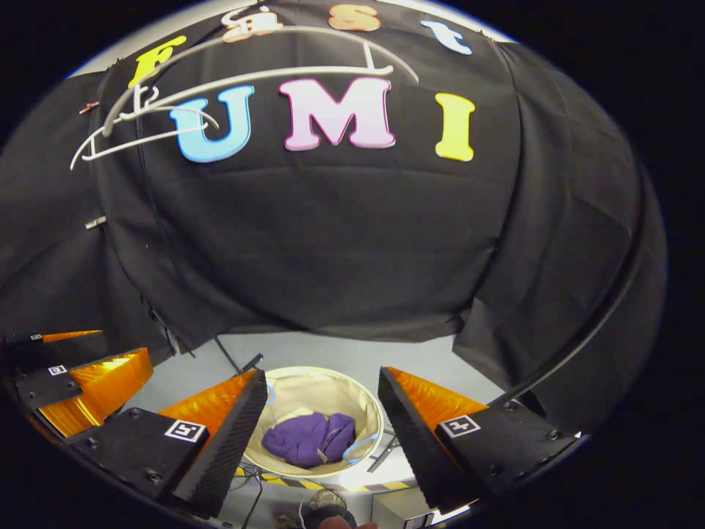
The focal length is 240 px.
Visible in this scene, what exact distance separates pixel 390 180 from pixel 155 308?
50.68 inches

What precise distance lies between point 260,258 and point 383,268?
1.618 feet

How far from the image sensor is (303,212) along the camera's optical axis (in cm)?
77.2

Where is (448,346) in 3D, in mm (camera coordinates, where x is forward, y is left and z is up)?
(1211, -571, -525)

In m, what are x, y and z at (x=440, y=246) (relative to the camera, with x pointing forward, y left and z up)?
(0.913, -0.360, 0.083)

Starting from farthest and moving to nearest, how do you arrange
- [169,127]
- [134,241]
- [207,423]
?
[134,241] > [169,127] > [207,423]

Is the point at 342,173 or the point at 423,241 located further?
the point at 423,241

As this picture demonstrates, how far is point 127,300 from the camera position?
2.429 feet

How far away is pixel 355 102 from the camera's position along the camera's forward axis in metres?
0.562

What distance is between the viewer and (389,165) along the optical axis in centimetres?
70.1

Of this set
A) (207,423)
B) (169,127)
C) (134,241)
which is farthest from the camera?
(134,241)

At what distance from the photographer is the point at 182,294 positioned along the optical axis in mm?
915

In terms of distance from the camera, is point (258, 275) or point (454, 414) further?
point (258, 275)

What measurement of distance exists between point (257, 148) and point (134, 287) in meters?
0.956

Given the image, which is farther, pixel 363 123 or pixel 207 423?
pixel 363 123

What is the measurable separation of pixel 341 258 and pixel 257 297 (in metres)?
0.435

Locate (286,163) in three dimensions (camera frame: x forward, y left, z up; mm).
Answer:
(665, 198, 368)

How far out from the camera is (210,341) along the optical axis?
3.528ft

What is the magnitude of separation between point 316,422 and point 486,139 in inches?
47.37

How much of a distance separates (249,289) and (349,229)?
52.3cm

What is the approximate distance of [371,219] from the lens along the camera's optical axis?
81.2 cm

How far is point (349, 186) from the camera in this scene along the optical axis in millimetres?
733

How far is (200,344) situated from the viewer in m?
1.074
